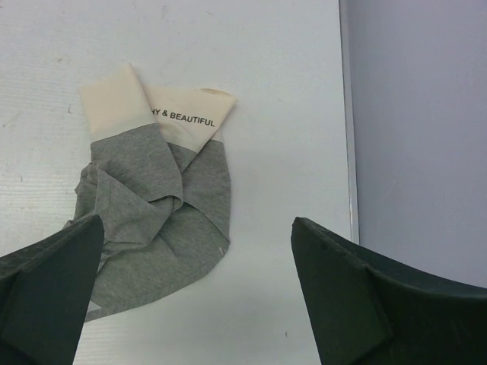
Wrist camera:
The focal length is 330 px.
For grasp planning: is the width of the pale beige strip more than 4.3 centimeters? (Y/N) Y
Tell me which way the pale beige strip should move sideways to be centred in the frame. right
In the camera's frame, what displacement brings the grey fabric at (160, 201) to where the pale beige strip at (125, 103) is? Give left/right, up/down and forward/back. 4.1 centimeters to the left, 10.1 centimeters up, 2.8 centimeters forward
